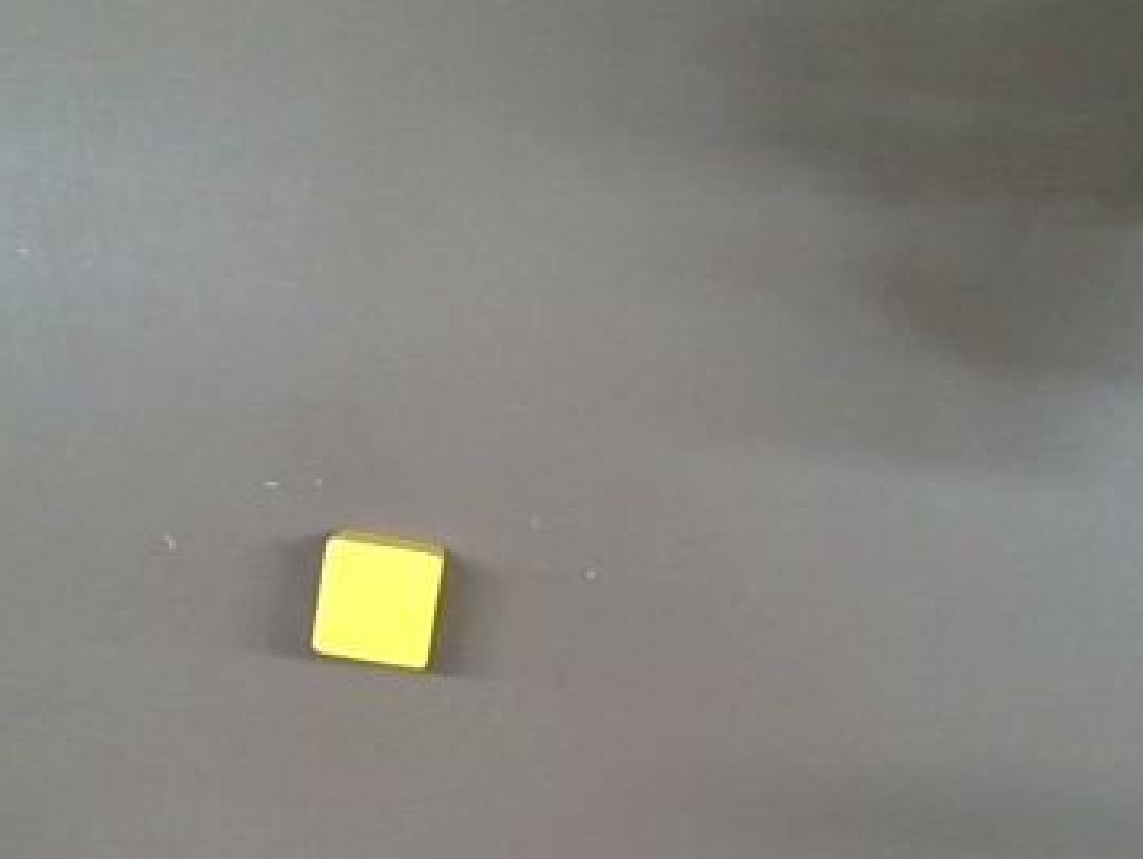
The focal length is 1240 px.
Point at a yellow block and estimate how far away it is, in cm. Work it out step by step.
Position in the image: (381, 585)
Edge pixels: (368, 662), (387, 539)
Span in the image = sqrt((387 - 368)**2 + (662 - 539)**2) = 124 px
Actual span ~ 5.2 cm
Distance = focal length * actual span / span in the image = 1240 * 5.2 / 124 = 52.0 cm
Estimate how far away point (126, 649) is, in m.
0.573
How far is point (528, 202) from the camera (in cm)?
54.1
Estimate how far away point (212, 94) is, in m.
0.535
